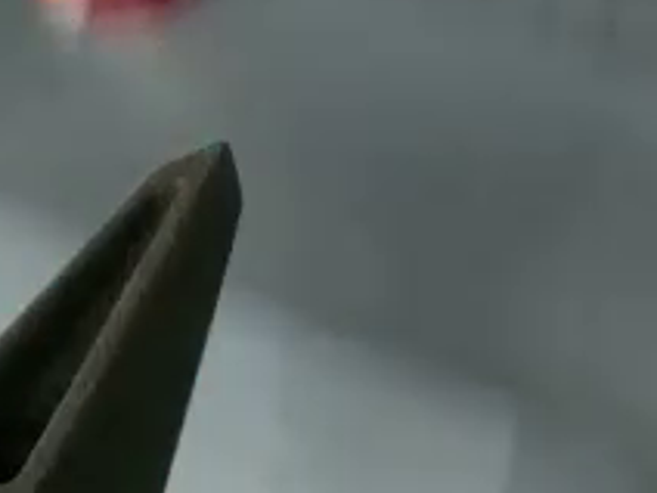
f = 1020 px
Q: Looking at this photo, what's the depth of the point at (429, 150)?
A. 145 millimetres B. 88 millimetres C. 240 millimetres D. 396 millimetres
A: D
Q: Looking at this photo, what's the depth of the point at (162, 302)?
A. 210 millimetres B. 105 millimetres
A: B
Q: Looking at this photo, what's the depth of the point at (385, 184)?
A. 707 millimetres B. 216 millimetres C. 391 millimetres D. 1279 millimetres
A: C
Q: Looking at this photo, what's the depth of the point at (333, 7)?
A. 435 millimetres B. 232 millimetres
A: A
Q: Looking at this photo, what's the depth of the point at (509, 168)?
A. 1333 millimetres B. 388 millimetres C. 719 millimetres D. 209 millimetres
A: B
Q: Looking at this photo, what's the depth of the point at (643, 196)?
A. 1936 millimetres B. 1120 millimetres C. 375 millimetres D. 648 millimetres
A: C
